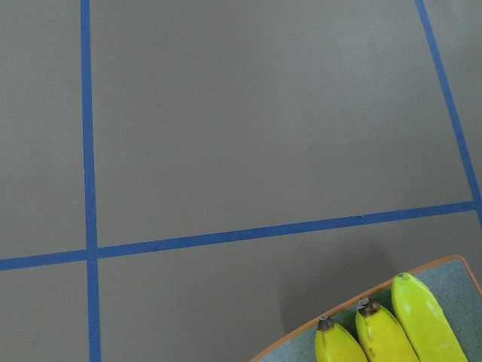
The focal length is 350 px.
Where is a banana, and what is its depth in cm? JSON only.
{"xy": [419, 312], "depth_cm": 26.9}
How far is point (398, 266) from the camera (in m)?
0.35
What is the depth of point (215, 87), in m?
0.38
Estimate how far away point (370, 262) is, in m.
0.35
